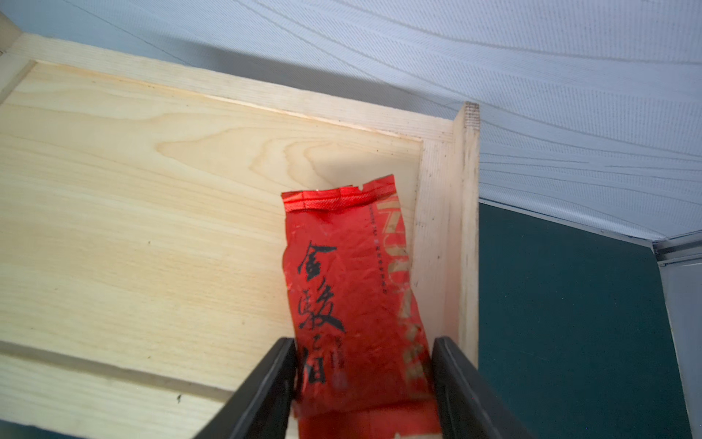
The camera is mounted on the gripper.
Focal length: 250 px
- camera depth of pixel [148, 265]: 12.3cm
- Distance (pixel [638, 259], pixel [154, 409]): 59.3cm
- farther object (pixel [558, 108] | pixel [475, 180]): pixel [558, 108]
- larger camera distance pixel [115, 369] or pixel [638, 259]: pixel [638, 259]
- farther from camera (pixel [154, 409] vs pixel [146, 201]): pixel [146, 201]
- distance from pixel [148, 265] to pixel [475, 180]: 17.1cm
